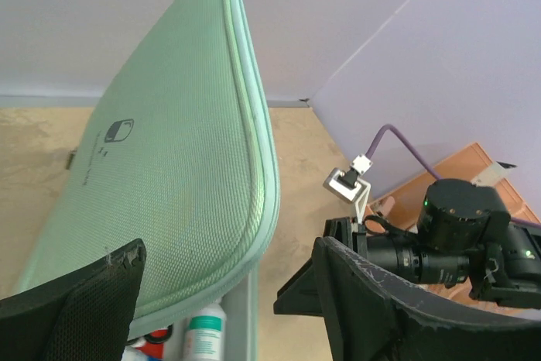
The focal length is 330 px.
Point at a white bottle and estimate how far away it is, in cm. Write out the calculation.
Location: (205, 331)
Edges: (186, 334), (224, 336)
Apparent size = √((224 - 186)² + (336 - 334)²) = 38 px
Physical size ≈ 4.1 cm
Depth = focal length × physical size / apparent size = 330 × 4.1 / 38 = 35.6 cm
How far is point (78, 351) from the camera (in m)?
0.09
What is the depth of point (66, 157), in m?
0.42
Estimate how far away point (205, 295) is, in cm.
14.5
